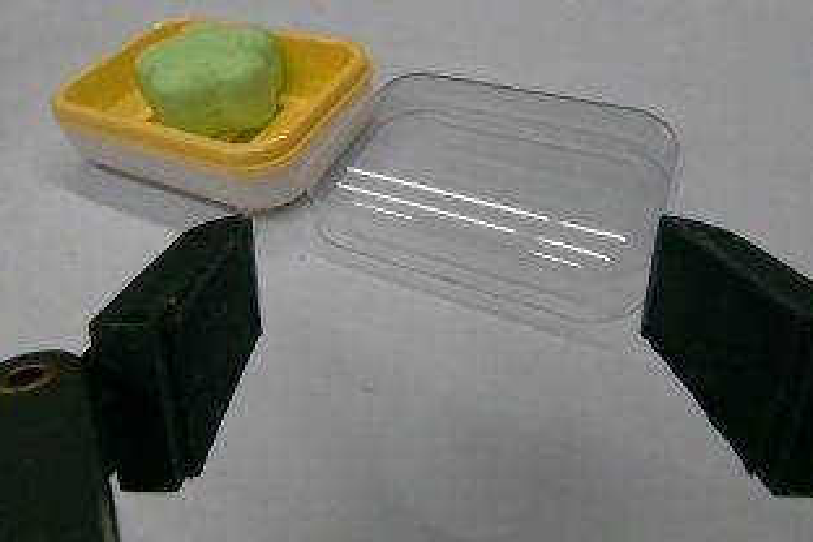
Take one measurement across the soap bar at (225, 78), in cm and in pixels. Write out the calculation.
Physical span ≈ 6.2 cm
Opposite edges: (136, 78), (282, 78)
Span in the image = 282 − 136 = 146 px
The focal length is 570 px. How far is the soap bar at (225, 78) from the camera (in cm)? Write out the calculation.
Depth = focal length × physical span ÷ span in the image = 570 × 6.2 ÷ 146 = 24.2 cm
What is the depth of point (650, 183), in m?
0.227
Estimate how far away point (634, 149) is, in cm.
24.1
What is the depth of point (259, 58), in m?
0.248
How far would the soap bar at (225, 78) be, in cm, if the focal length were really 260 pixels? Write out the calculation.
Depth = focal length × physical span ÷ span in the image = 260 × 6.2 ÷ 146 = 11.0 cm
